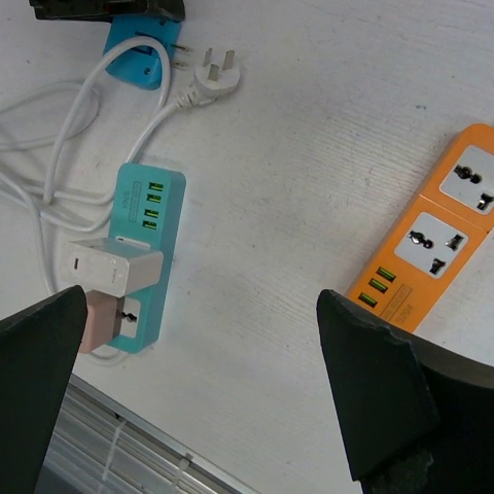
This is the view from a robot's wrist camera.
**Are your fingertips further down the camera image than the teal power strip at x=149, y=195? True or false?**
true

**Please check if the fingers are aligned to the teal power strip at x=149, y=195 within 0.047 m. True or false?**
false

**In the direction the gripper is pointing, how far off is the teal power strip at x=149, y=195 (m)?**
0.163

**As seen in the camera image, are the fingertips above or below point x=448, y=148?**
below

